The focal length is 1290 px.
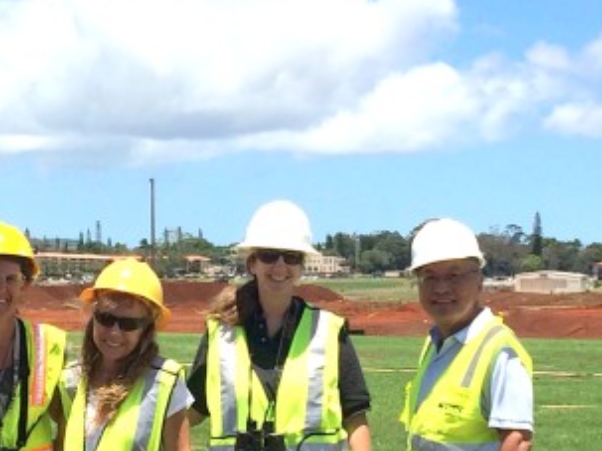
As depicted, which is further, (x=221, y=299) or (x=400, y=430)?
(x=400, y=430)

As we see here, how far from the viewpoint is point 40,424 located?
17.0ft

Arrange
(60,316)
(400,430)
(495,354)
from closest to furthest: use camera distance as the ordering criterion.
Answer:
(495,354) → (400,430) → (60,316)

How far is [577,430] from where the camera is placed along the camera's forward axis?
19276 millimetres

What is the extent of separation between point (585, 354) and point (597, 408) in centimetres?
1566

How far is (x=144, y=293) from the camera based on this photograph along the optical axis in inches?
198

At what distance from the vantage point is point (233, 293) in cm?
541

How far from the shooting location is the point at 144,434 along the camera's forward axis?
16.4ft

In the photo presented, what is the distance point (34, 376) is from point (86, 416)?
0.29 m

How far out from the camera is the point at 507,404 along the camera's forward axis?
16.3 ft

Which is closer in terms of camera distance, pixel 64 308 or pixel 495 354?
pixel 495 354

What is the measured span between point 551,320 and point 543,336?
7.93 feet

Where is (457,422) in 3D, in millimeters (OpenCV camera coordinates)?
(610, 768, 5077)

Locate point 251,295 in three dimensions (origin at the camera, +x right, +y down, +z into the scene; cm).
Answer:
(-21, 29, 542)

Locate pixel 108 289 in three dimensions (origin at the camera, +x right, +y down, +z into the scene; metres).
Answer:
(-0.75, 0.25, 5.01)

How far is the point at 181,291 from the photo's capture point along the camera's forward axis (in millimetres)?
67272

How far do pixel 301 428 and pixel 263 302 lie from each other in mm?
550

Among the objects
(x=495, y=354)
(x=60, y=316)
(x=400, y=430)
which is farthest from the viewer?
(x=60, y=316)

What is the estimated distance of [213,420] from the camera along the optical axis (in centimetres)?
529

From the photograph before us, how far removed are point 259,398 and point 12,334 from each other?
1047mm

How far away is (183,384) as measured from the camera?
16.9 ft

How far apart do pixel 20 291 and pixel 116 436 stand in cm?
77

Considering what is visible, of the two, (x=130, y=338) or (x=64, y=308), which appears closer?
(x=130, y=338)
